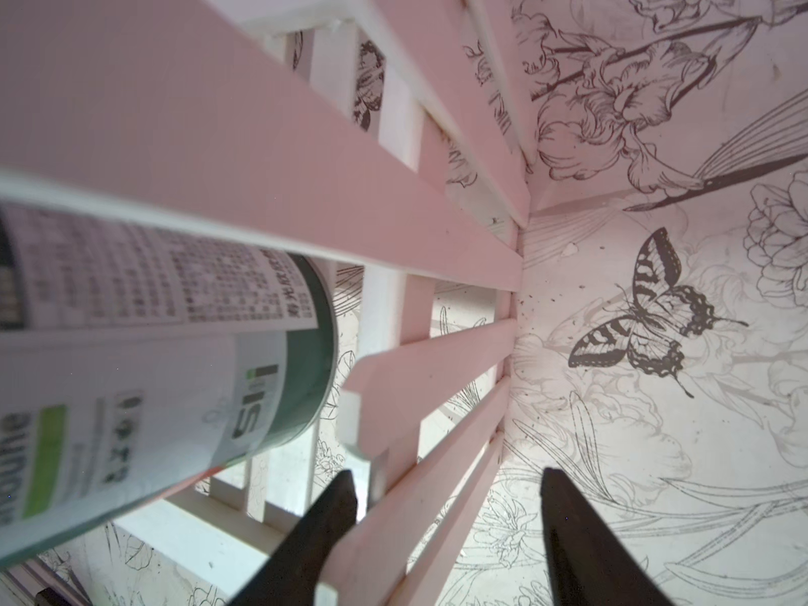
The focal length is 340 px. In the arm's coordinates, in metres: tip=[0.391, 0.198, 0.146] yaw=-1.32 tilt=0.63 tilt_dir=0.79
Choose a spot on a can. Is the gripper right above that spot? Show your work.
Can: at (155, 342)
Going straight down, the gripper lands at: (528, 396)
Offset right in the image ~ -0.043 m
Offset up in the image ~ 0.040 m
Image right, in the arm's axes = (cos(yaw), sin(yaw)) = (cos(-1.32), sin(-1.32)) = (0.248, -0.969)
Image up, in the arm's axes = (-sin(yaw), cos(yaw)) = (0.969, 0.248)
Move = offset right * image right + offset up * image up = -0.043 * (0.248, -0.969) + 0.040 * (0.969, 0.248) = (0.028, 0.052) m
Goal = tip + move = (0.391, 0.198) + (0.028, 0.052) = (0.419, 0.250) m
Distance to move = sqrt(0.028**2 + 0.052**2) = 0.059 m
Lined up (within 0.02 m)? 0.059 >= 0.02, so no
